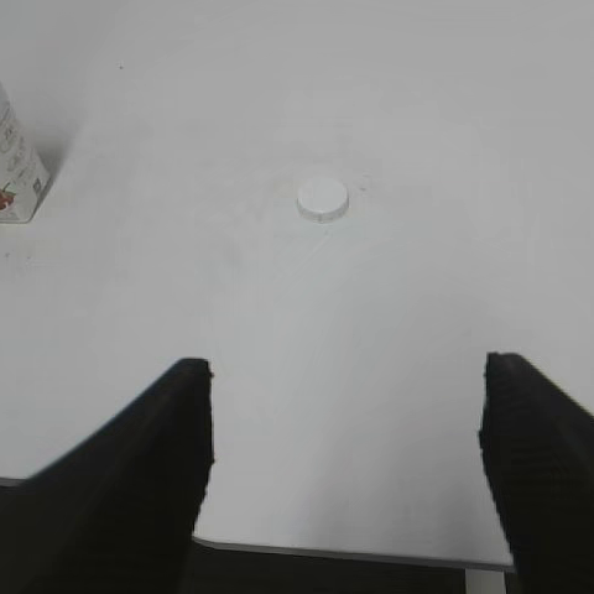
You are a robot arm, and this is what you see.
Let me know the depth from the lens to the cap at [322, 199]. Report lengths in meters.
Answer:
approx. 0.465 m
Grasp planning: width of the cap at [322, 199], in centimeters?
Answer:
approx. 4.1 cm
